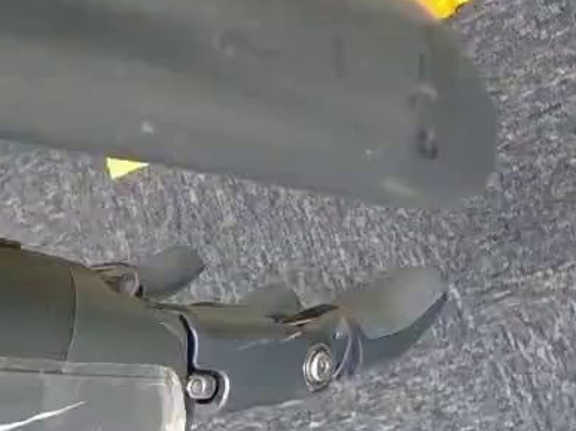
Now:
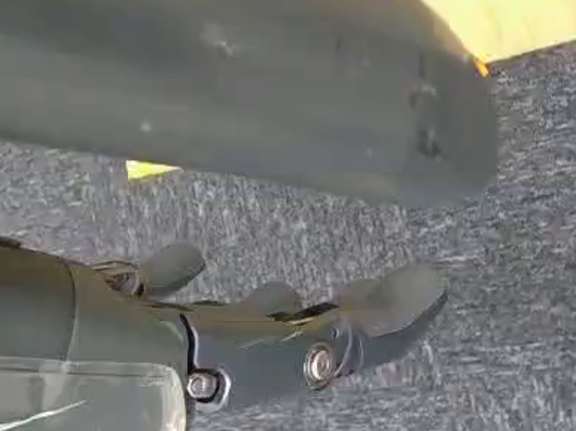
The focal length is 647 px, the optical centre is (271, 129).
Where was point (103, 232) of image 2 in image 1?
[90, 239]
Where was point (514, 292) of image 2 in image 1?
[536, 213]
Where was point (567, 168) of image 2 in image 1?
[570, 75]
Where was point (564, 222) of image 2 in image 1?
out of view
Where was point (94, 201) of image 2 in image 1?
[77, 208]
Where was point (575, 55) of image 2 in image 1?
out of view
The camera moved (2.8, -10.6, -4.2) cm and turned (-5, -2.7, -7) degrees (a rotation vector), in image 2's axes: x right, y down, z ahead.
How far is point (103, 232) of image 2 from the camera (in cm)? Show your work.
Same point in image 1: (90, 239)
Lens distortion: small
Without the rotation = (90, 239) rotated by (5, 2.7, 7) degrees = (116, 160)
Disparity in y = 160 - 232 = -72 px
Pixels from centre = 160 - 129 = 31 px
Depth = (focal length * move down - pixels from centre * move ahead) / disparity = (647 * (-10.6) - 31 * (-4.2)) / (-72) = (-6858.2 - (-130.2)) / (-72) = -6728 / (-72) = 93.4 cm
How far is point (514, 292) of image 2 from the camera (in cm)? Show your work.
Same point in image 1: (536, 213)
Lens distortion: small
Without the rotation = (536, 213) rotated by (5, 2.7, 7) degrees = (560, 191)
Disparity in y = 191 - 292 = -101 px
Pixels from centre = 191 - 129 = 62 px
Depth = (focal length * move down - pixels from centre * move ahead) / disparity = (647 * (-10.6) - 62 * (-4.2)) / (-101) = (-6858.2 - (-260.4)) / (-101) = -6597.8 / (-101) = 65.3 cm
